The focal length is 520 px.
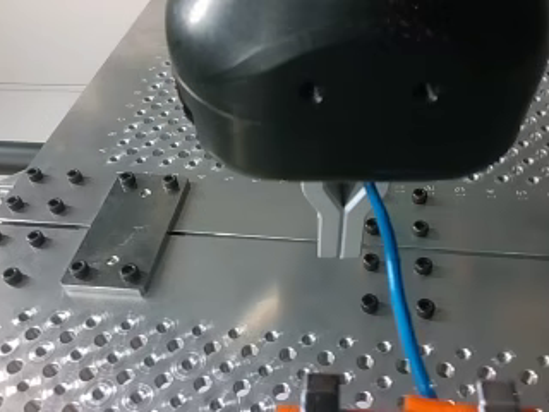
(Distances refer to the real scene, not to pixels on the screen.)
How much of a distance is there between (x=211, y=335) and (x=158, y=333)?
0.03 meters

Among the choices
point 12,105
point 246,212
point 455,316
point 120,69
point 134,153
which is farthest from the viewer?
point 12,105

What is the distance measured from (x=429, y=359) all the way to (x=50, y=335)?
0.20 m

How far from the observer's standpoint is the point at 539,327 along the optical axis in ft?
0.88

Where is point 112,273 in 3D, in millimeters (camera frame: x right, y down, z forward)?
(-95, 40, 311)

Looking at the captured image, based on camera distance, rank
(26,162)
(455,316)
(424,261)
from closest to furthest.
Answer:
(455,316) → (424,261) → (26,162)

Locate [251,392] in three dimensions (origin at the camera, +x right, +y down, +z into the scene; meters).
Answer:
(-0.011, 0.092, 0.257)

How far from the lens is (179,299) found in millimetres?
300

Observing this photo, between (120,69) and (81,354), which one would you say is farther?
(120,69)

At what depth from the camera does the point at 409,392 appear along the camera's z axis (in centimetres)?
24.9

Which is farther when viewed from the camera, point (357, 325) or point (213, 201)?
point (213, 201)

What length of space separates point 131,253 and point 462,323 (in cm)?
19.7

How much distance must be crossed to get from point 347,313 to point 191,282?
0.09 m

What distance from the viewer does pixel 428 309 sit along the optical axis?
27.6 centimetres

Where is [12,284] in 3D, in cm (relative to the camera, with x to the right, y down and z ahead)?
(-15.4, 4.6, 31.7)

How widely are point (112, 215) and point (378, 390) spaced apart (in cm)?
20.3

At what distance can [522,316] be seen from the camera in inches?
10.81

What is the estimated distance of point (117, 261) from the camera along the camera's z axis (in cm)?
31.9

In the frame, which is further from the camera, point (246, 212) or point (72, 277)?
point (246, 212)

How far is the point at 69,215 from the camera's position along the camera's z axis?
14.07 inches

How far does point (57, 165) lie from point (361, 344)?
262mm

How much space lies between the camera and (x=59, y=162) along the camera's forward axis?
1.310 ft

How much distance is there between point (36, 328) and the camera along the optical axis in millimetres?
294
